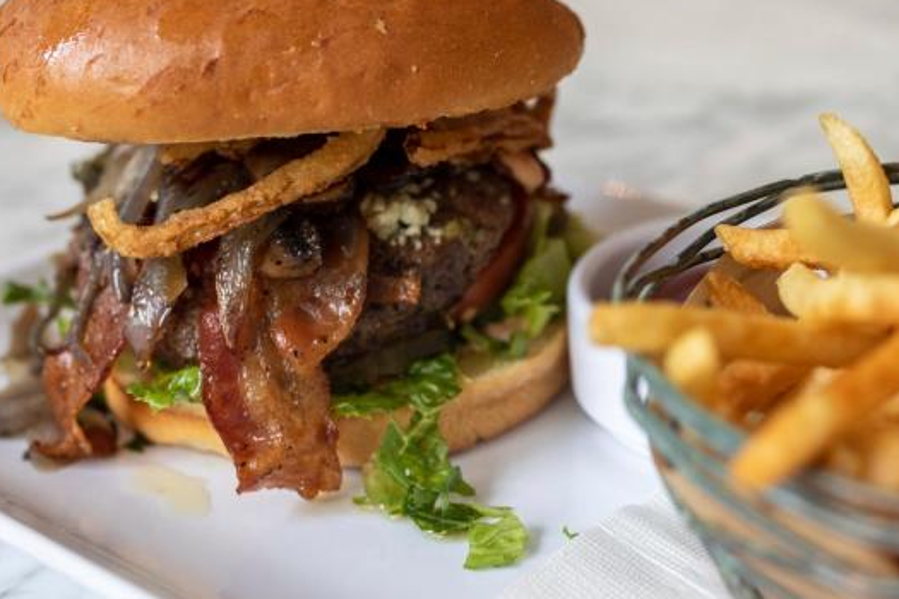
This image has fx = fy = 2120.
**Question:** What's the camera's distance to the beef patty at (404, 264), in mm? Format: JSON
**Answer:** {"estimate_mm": 457}

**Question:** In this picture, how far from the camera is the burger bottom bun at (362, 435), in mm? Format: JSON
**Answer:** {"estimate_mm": 448}

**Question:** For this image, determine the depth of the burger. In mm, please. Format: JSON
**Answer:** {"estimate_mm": 452}

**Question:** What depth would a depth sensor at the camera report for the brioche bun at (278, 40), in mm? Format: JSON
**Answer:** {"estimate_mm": 426}

